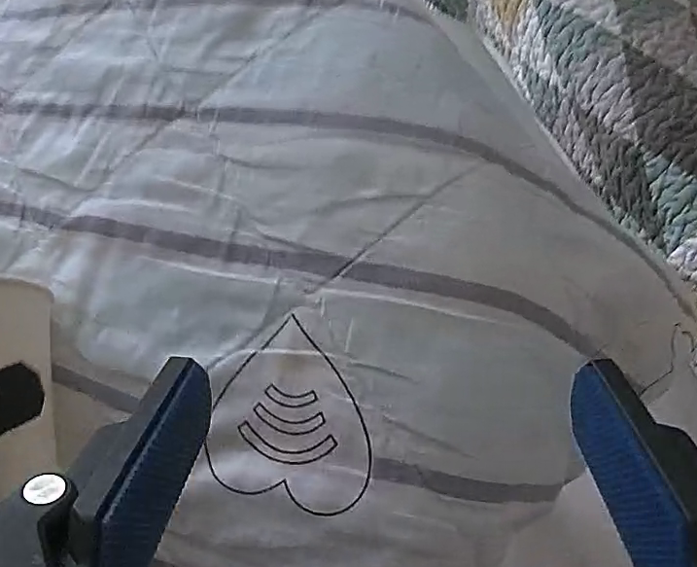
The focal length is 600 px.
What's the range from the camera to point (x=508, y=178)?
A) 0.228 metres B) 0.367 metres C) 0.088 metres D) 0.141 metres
A)
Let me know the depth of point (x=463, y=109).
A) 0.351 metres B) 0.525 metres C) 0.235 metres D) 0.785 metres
C)
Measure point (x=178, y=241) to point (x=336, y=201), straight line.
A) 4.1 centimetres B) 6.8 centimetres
B)
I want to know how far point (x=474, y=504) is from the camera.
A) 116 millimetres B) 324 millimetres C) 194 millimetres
C)
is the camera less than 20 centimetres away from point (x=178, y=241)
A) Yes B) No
B)
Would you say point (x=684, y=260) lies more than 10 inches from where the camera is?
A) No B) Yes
B)
